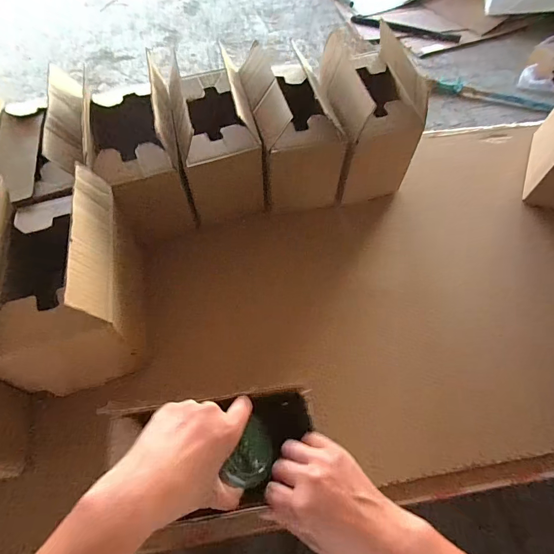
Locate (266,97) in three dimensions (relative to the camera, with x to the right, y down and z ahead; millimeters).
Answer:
(-17, -296, 588)

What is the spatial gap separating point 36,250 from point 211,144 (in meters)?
0.30

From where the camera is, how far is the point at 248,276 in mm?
757

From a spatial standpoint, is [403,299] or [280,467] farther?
[403,299]

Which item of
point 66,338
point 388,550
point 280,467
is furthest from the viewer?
point 66,338

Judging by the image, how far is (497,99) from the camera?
87.97 inches

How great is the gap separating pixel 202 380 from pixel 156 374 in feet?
0.31

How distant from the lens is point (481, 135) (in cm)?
83.2

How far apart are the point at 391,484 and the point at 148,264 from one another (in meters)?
0.53

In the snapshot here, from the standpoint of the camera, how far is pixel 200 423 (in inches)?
11.07

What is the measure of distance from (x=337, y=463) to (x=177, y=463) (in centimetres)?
12.9

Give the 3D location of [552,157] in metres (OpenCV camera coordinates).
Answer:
(0.515, -0.222, 0.667)

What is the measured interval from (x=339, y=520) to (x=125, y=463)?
0.542 ft

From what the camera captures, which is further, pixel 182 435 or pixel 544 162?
pixel 544 162

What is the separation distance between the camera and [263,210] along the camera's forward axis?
2.390 feet

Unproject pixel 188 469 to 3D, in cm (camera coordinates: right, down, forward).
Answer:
(-6.4, 13.9, 25.9)

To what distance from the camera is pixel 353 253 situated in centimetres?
73.5

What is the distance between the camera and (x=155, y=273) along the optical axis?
26.88 inches

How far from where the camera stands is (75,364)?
1.582 feet

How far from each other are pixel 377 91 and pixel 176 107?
0.39 meters

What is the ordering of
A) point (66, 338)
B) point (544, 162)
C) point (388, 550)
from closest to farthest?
point (388, 550) < point (66, 338) < point (544, 162)

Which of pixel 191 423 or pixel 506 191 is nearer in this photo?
pixel 191 423

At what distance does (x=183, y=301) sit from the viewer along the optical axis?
0.72 metres
